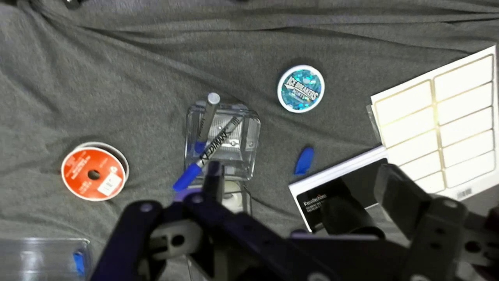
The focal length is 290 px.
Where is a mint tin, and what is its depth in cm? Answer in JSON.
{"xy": [301, 89], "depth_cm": 46.5}
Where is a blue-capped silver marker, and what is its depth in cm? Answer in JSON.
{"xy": [218, 144], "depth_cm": 41.9}
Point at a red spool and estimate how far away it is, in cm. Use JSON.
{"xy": [93, 175], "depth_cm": 48.1}
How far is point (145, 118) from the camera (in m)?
0.476
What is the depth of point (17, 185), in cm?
49.8
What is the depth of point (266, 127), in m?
0.506
